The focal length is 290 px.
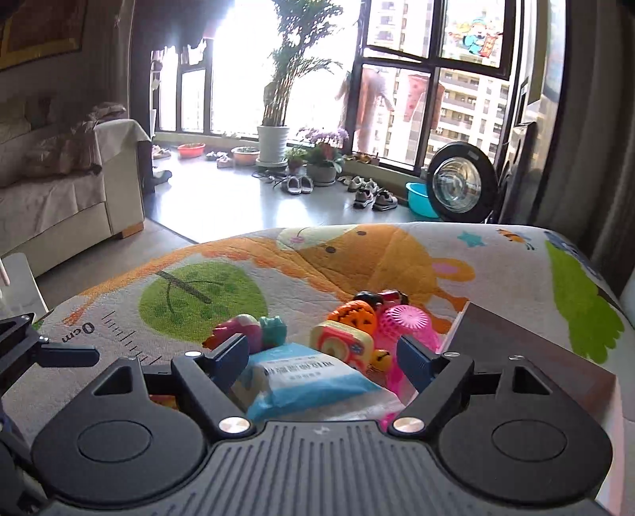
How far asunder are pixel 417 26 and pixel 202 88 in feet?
8.487

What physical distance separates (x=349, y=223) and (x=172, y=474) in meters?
1.823

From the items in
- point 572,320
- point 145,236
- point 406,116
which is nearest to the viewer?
point 572,320

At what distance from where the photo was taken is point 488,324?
9.63 inches

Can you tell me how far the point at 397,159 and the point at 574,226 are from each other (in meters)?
2.103

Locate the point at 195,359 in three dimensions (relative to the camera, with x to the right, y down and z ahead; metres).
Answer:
(-0.043, 0.031, 0.091)

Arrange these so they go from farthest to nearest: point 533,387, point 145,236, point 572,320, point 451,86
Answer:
point 451,86 > point 145,236 > point 572,320 > point 533,387

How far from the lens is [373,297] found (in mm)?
301

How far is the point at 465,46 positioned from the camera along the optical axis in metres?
1.626

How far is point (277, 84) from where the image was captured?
2263 mm

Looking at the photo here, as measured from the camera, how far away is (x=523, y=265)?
379 mm

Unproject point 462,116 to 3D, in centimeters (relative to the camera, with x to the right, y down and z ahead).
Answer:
(111.6, -119.1, 192.5)

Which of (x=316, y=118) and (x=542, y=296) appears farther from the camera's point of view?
(x=316, y=118)

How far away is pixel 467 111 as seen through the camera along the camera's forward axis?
1.884m

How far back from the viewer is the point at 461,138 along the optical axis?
6.601 feet

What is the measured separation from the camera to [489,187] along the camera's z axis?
1335mm

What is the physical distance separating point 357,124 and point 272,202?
118.8 cm

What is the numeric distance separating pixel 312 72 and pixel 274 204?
1454 mm

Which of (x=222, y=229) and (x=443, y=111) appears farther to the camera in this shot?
(x=443, y=111)

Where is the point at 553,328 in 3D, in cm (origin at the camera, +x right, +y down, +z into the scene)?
(30.1, 7.8, 29.1)

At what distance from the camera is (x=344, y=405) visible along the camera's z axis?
0.156m

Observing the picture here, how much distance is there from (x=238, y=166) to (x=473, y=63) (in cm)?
228.6

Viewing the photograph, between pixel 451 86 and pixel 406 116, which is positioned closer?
pixel 451 86
